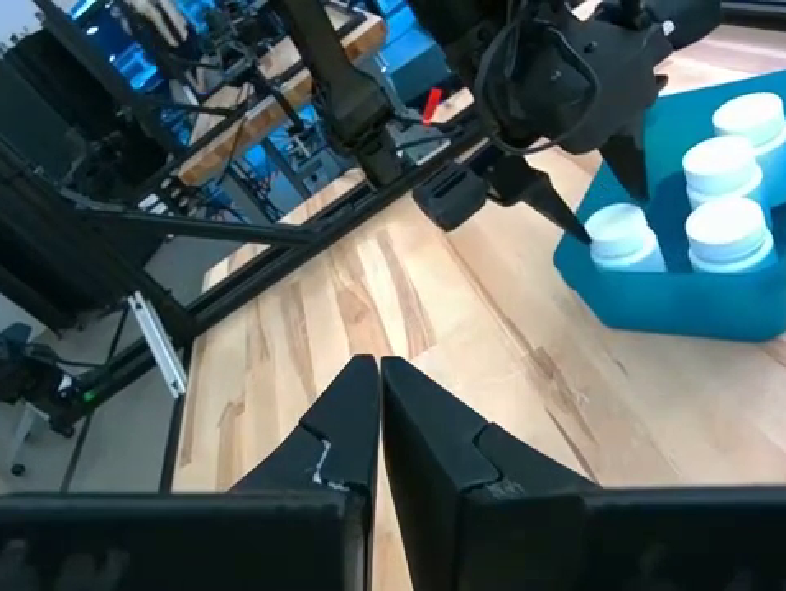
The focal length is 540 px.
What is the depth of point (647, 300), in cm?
32.4
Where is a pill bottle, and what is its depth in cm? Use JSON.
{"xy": [752, 116], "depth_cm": 33.4}
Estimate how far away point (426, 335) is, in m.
0.487
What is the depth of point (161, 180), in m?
1.800
